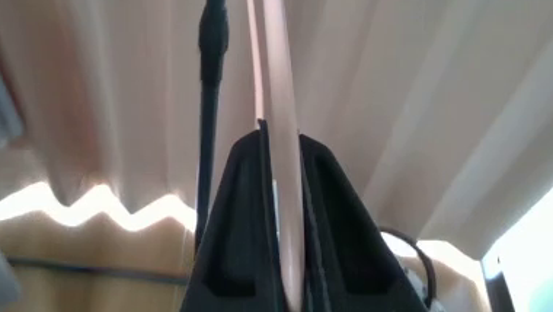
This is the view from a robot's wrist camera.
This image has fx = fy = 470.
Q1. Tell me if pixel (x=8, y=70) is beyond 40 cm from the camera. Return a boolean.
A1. true

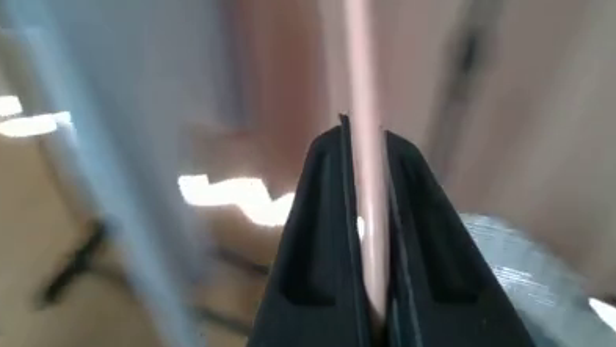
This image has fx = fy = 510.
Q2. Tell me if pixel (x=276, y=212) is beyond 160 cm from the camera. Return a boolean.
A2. false

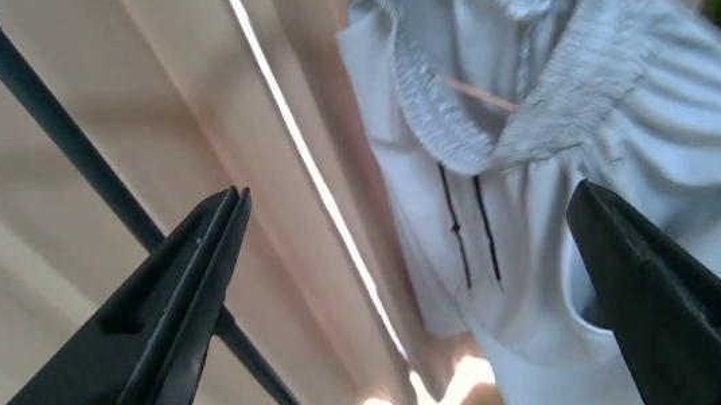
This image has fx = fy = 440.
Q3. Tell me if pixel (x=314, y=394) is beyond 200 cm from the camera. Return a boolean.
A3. false

